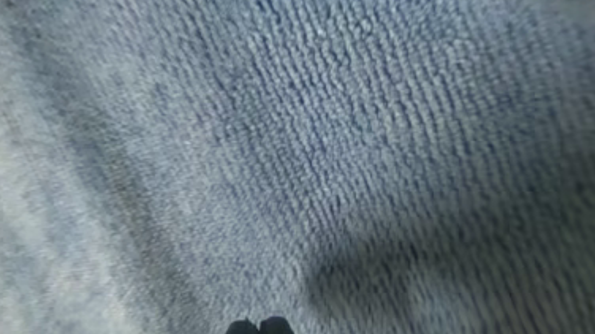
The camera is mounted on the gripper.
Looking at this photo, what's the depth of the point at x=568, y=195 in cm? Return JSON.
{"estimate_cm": 9.3}
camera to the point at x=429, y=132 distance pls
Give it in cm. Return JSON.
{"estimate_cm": 9.5}
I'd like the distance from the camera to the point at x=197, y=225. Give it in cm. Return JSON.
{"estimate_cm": 11.2}
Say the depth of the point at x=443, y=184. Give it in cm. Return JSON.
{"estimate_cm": 9.7}
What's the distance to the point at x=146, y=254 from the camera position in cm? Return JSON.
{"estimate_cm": 11.8}
